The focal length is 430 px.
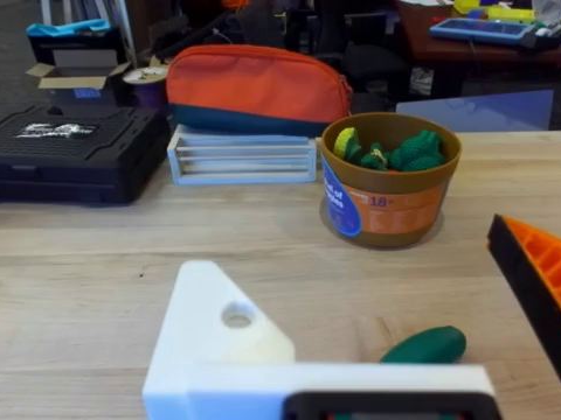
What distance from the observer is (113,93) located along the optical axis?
305.9 centimetres

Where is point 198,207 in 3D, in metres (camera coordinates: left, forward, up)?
(0.099, 0.518, 0.004)

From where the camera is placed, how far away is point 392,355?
0.307m

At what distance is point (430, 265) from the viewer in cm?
42.1

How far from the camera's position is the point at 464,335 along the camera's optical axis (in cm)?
32.4

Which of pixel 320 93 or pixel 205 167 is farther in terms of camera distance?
pixel 205 167

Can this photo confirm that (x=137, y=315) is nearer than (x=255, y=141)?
Yes

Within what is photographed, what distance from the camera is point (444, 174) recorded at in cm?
39.2

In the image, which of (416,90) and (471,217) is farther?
(416,90)

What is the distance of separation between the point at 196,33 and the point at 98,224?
2.867 m

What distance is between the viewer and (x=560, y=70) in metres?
3.470

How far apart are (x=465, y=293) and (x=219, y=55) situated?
39.7cm

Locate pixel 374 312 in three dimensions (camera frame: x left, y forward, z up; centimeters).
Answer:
(-8.4, 37.6, -9.1)

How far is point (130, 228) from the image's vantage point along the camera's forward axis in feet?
1.600

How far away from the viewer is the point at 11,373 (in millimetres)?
339

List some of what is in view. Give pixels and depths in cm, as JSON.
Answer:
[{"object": "holder", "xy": [244, 165], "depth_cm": 56.3}, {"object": "bucket", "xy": [392, 175], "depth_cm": 37.8}, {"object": "smooth vegetable", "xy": [424, 345], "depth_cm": 30.7}]

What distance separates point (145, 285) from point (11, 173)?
0.242m

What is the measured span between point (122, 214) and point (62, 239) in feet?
0.227
